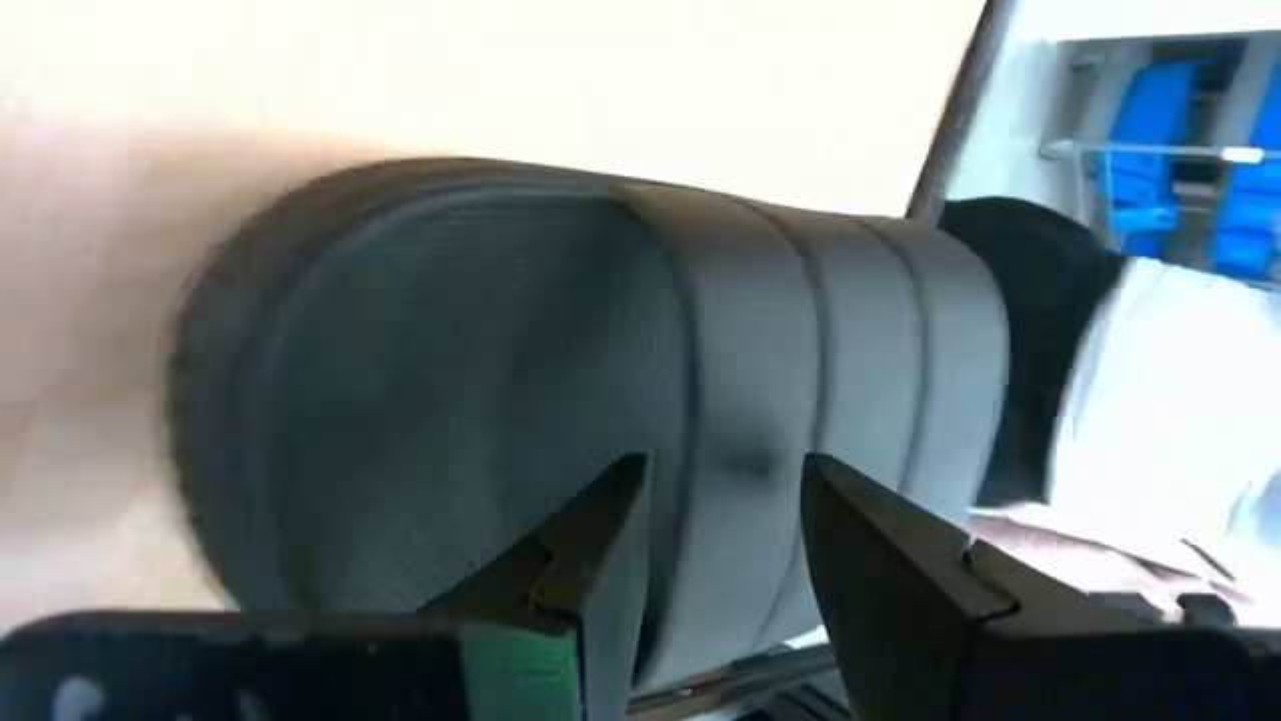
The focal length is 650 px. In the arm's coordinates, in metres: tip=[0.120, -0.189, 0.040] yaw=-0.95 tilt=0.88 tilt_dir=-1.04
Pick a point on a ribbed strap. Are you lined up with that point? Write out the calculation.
Ribbed strap: pixel (761, 341)
Where the gripper would land if lowered straight down: (699, 477)
Offset right in the image ≈ 0.017 m
Offset up in the image ≈ 0.020 m
Image right, in the arm's axes = (cos(yaw), sin(yaw)) = (cos(-0.95), sin(-0.95)) = (0.582, -0.813)
Image up, in the arm's axes = (-sin(yaw), cos(yaw)) = (0.813, 0.582)
Move = offset right * image right + offset up * image up = 0.017 * (0.582, -0.813) + 0.020 * (0.813, 0.582) = (0.026, -0.002) m
Goal = tip + move = (0.120, -0.189) + (0.026, -0.002) = (0.146, -0.191) m
Length of the move = sqrt(0.026^2 + (-0.002)^2) = 0.026 m
Lined up (within 0.02 m)? 0.026 >= 0.02, so no
